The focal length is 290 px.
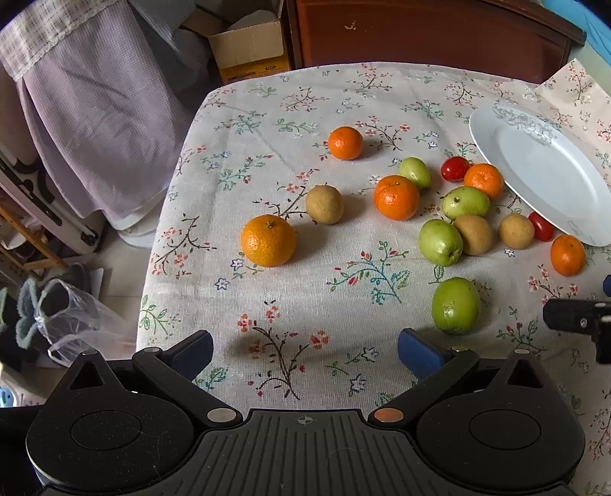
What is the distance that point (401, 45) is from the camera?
0.925 ft

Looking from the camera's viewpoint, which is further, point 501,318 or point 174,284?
point 174,284

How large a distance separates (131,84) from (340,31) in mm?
328

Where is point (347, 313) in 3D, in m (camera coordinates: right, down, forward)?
(0.024, 0.030, 0.167)

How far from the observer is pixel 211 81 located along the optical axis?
1.423 feet

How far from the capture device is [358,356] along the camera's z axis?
15.3 centimetres

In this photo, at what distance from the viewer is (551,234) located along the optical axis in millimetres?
170

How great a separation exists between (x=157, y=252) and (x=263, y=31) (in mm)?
412

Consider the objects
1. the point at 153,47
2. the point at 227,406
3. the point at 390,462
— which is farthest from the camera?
the point at 153,47

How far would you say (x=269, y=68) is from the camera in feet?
1.41

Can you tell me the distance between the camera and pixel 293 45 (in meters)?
0.29

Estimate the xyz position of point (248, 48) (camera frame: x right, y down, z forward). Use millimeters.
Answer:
(-100, -367, 376)

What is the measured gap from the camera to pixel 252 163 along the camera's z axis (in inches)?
9.55

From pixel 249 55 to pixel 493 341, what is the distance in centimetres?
52.1

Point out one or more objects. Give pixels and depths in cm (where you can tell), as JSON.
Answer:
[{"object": "floral tablecloth", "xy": [305, 298], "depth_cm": 17.4}, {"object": "grey-blue slipper", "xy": [23, 316]}, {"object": "crumpled clear plastic bag", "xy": [72, 316]}, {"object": "open cardboard box", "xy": [248, 45], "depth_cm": 37.3}, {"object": "dark reddish-brown wooden cabinet", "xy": [420, 34], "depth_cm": 26.3}, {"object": "lilac checked cloth", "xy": [88, 126], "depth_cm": 33.5}]

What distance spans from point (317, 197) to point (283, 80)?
0.773ft

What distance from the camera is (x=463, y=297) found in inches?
5.43

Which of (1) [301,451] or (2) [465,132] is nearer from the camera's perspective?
(1) [301,451]
